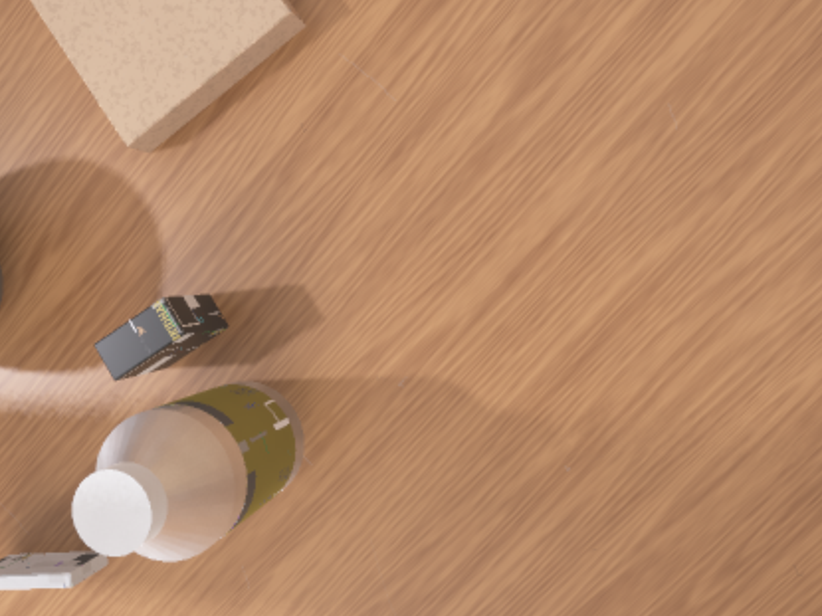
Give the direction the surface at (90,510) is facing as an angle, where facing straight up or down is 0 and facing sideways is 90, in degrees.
0 deg
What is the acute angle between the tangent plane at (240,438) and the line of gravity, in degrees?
0 deg
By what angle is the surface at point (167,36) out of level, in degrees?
0 deg
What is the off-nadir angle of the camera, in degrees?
10 deg
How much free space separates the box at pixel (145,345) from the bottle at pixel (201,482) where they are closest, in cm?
2.2 centimeters
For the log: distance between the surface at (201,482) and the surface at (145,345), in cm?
8.4 centimeters
